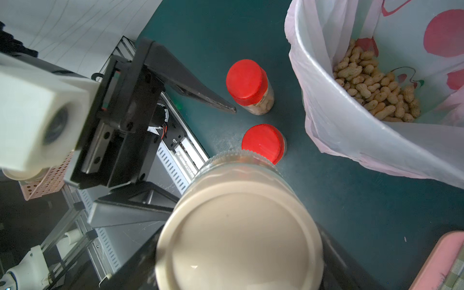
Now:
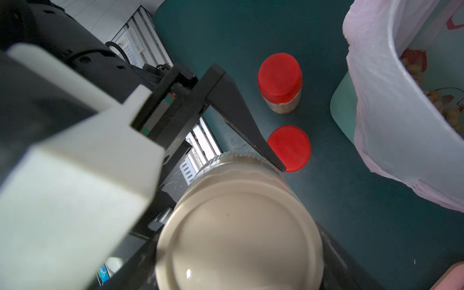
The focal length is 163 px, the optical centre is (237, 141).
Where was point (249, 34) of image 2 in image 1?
[223, 47]
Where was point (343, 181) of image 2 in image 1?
[326, 170]
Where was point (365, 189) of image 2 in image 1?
[347, 175]
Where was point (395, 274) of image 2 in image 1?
[389, 255]
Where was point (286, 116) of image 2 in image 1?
[266, 117]
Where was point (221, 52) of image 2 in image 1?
[200, 67]
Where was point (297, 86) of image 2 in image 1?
[262, 87]
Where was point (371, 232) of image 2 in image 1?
[359, 216]
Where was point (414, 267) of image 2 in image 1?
[406, 245]
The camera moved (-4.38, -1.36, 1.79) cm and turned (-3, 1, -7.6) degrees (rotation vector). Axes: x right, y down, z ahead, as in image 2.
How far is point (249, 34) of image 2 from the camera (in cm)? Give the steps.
Match in image 1: (223, 47)
Lens distortion: small, but non-square pixels can throw off triangulation
Estimated depth ≈ 41.5 cm
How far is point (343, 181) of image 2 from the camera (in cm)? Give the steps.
Match in image 1: (326, 170)
Lens distortion: small
Without the rotation = (326, 170) rotated by (3, -1, 7.6) degrees = (318, 172)
Shift in x = 318 - 343 = -25 px
Pixels from centre = 318 - 237 = 81 px
Depth = (focal length · move right - pixels from centre · move ahead) / shift = (163 · (-4.38) - 81 · 1.79) / (-25) = (-713.94 - 144.99) / (-25) = -858.93 / (-25) = 34.4 cm
